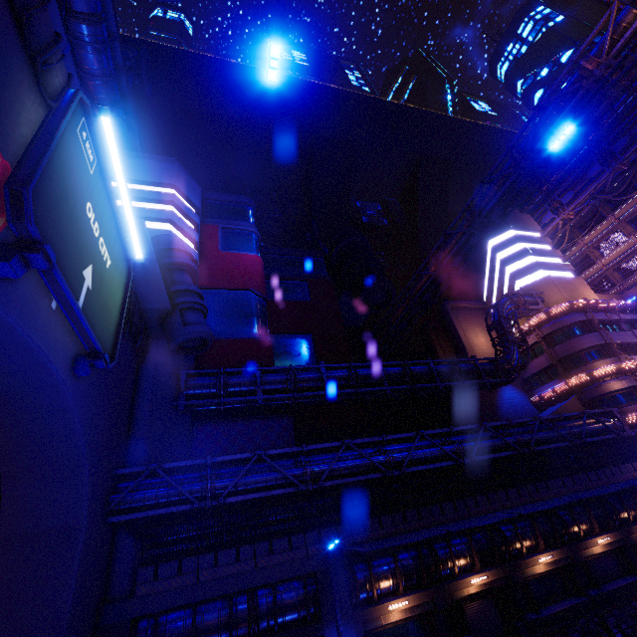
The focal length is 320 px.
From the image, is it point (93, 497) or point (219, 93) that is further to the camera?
point (219, 93)

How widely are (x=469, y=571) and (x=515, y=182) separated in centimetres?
2506

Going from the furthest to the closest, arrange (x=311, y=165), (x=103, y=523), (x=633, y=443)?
(x=311, y=165)
(x=633, y=443)
(x=103, y=523)

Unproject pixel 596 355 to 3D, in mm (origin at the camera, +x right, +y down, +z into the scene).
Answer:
(29206, 3918, 33438)

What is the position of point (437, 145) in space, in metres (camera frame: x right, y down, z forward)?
(26.28, -38.16, 70.38)

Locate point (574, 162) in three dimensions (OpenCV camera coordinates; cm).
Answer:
(3832, -2329, 4762)

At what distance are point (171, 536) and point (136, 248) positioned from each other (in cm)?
1428

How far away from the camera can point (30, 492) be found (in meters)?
11.3

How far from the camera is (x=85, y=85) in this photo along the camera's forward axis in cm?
2941

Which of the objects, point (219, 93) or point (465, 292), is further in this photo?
point (219, 93)

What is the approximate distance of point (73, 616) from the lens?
34.8ft

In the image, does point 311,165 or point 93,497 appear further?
point 311,165

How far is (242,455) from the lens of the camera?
16.6 m

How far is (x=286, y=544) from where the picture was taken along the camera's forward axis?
633 inches

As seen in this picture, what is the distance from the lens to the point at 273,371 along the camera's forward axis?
24.8 metres

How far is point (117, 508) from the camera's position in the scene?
1416cm

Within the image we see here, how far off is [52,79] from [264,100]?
59546 millimetres

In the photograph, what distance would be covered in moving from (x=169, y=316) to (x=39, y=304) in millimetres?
10446

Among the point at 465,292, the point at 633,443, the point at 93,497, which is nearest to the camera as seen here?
the point at 93,497

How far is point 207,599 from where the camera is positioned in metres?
14.7

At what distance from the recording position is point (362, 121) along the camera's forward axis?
210ft

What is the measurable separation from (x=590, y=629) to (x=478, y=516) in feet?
19.3

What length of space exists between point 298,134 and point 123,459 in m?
63.7
